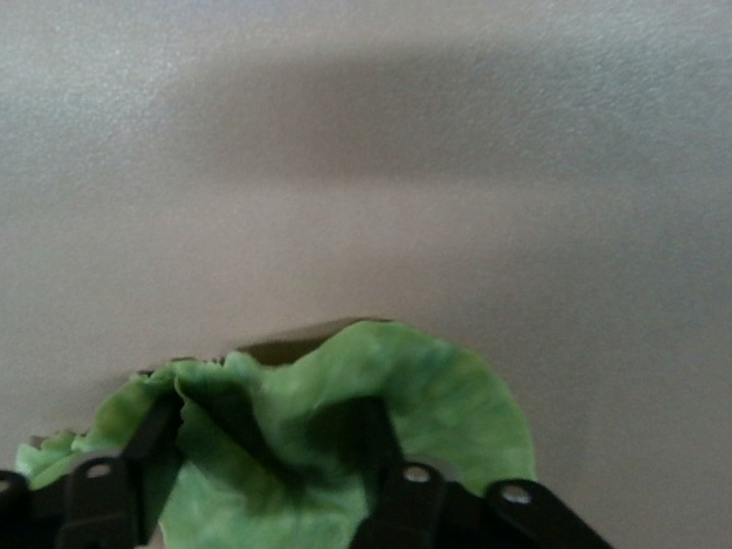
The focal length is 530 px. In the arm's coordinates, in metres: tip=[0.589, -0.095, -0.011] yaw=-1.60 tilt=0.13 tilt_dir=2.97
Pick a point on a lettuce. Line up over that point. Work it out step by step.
Lettuce: at (436, 400)
Spot straight below the gripper: (269, 440)
Offset right in the image ≈ 0.046 m
Offset up in the image ≈ 0.024 m
Image right, in the arm's axes = (cos(yaw), sin(yaw)) = (cos(-1.60), sin(-1.60)) = (-0.029, -1.000)
Image up, in the arm's axes = (-sin(yaw), cos(yaw)) = (1.000, -0.029)
Move = offset right × image right + offset up × image up = 0.046 × (-0.029, -1.000) + 0.024 × (1.000, -0.029) = (0.023, -0.047) m
Goal = tip + move = (0.589, -0.095) + (0.023, -0.047) = (0.612, -0.142) m
Length of the move = √(0.023² + (-0.047)²) = 0.052 m
Lined up already (within 0.02 m)? 0.052 ≥ 0.02, so no
